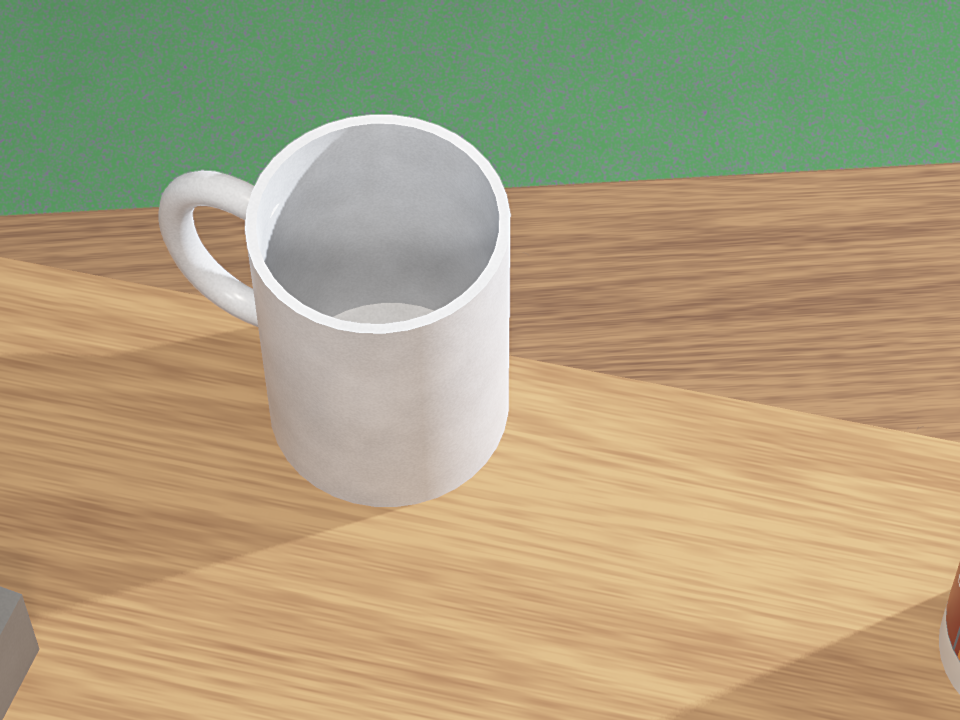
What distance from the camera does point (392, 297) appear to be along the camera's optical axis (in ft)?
2.77

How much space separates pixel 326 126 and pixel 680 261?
144 mm

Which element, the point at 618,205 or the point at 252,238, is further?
the point at 618,205

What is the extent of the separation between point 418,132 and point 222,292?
0.09m

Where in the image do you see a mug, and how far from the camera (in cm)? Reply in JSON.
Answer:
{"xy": [368, 260], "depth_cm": 82.4}

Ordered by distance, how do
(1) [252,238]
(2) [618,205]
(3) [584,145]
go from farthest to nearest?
(3) [584,145]
(2) [618,205]
(1) [252,238]

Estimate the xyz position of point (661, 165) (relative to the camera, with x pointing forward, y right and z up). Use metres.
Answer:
(1.828, 0.121, 0.130)

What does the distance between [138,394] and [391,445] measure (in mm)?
95

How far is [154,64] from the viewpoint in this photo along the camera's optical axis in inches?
73.81

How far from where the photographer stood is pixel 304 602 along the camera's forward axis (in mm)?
796

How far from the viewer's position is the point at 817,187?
873 millimetres

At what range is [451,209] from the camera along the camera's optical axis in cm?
79.2

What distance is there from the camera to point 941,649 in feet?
2.57

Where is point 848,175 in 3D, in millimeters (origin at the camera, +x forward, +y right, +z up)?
(875, 118, 59)

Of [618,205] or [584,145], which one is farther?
[584,145]

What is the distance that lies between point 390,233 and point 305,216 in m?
0.03

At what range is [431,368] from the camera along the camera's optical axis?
75.1 centimetres

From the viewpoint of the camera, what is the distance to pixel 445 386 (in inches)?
30.05
